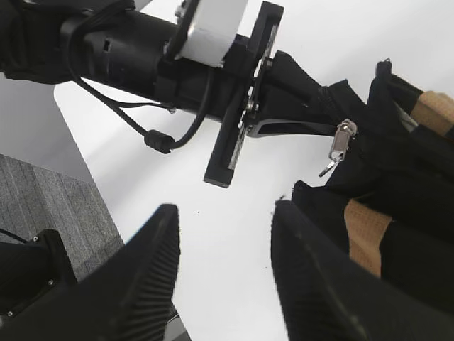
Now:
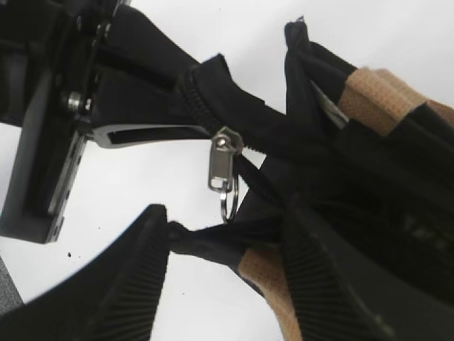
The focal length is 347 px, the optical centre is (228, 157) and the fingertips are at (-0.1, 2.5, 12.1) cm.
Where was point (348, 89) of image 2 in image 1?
[419, 104]
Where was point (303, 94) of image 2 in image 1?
[387, 106]
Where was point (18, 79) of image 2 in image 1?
[226, 91]
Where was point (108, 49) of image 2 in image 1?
[271, 76]
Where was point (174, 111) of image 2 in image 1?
[311, 111]
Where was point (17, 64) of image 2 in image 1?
[228, 82]
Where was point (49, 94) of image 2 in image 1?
[241, 100]
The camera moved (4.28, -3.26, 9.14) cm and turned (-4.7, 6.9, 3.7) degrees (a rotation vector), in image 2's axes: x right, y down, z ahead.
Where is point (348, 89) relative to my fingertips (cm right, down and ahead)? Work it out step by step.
Match in image 1: (419, 104)
Lens distortion: small
Without the rotation = (419, 104) rotated by (4.7, -6.9, -3.7) degrees = (366, 68)
Parallax in y = 68 − 89 = -21 px
Pixels from centre = 68 − 157 = -89 px
Depth = (focal length × move down − pixels from centre × move ahead) ÷ parallax = (347 × (-3.26) − (-89) × 9.14) ÷ (-21) = (-1131.22 − (-813.46)) ÷ (-21) = -317.76 ÷ (-21) = 15.1 cm
Right of the camera = (x − centre x) × depth ÷ focal length = (348 − 228) × 15.1 ÷ 347 = 5.2 cm
Down from the camera = (y − centre y) × depth ÷ focal length = (89 − 157) × 15.1 ÷ 347 = -3.0 cm
Offset = (right, down, depth) − fingertips = (5.2, -3.0, 15.1) − (-0.1, 2.5, 12.1) = (5.3, -5.5, 3.0) cm
Between the fingers? no
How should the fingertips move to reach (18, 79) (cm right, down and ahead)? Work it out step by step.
Match in image 1: (226, 91)
Lens distortion: small
Without the rotation = (226, 91) rotated by (4.7, -6.9, -3.7) degrees = (178, 62)
Parallax in x = 178 − 18 = 160 px
Pixels from centre = 178 − 228 = -50 px
Depth = (focal length × move right − pixels from centre × move ahead) ÷ parallax = (347 × 4.28 − (-50) × 9.14) ÷ 160 = (1485.16 − (-457)) ÷ 160 = 1942.16 ÷ 160 = 12.1 cm
Right of the camera = (x − centre x) × depth ÷ focal length = (18 − 228) × 12.1 ÷ 347 = -7.3 cm
Down from the camera = (y − centre y) × depth ÷ focal length = (79 − 157) × 12.1 ÷ 347 = -2.7 cm
Offset = (right, down, depth) − fingertips = (-7.3, -2.7, 12.1) − (-0.1, 2.5, 12.1) = (-7.2, -5.2, 0.0) cm
Between the fingers? no
